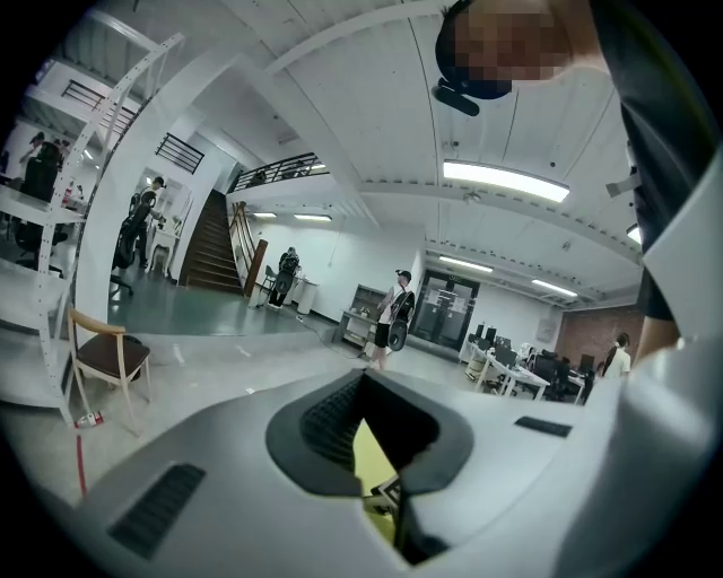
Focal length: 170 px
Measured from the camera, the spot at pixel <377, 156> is 1.8 meters away.
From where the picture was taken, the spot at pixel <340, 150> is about 1.8 meters away.
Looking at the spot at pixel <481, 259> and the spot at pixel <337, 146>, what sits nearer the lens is the spot at pixel <337, 146>.
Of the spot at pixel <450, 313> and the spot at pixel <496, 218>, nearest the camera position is the spot at pixel <496, 218>.
